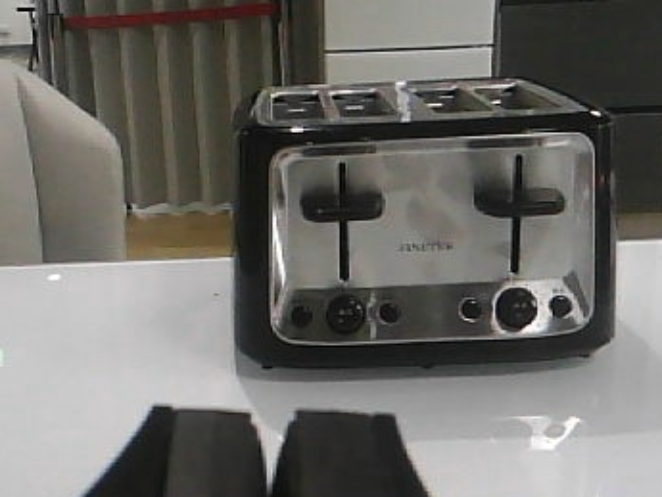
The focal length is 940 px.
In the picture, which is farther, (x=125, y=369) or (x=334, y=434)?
(x=125, y=369)

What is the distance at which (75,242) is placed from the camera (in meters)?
1.681

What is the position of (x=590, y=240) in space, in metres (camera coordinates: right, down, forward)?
(0.171, -0.005, 0.636)

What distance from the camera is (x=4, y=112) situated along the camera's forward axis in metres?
1.607

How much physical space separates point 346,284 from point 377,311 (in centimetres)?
2.8

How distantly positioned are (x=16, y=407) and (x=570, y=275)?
15.01 inches

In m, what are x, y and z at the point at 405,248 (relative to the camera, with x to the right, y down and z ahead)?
(0.050, 0.000, 0.633)

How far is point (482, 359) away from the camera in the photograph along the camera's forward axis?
2.125ft

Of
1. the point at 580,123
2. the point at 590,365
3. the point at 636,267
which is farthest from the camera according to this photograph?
the point at 636,267

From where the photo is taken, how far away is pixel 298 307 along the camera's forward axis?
0.637 metres

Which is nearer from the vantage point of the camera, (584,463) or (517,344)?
(584,463)

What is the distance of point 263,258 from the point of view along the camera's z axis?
2.064 ft

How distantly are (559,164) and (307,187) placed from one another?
16.2cm

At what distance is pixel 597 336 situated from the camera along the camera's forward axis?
2.140 feet

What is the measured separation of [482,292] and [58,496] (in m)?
0.303

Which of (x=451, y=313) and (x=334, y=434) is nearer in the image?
(x=334, y=434)

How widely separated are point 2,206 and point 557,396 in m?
1.241

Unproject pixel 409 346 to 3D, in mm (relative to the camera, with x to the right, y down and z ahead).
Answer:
(53, 66, 639)

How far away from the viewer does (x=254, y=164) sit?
0.612m

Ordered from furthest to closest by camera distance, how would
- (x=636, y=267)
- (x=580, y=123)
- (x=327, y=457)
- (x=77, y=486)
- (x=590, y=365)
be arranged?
1. (x=636, y=267)
2. (x=590, y=365)
3. (x=580, y=123)
4. (x=77, y=486)
5. (x=327, y=457)

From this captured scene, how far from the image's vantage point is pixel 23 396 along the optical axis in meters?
0.632

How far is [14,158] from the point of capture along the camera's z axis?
5.305ft

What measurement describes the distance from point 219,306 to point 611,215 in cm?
32.9
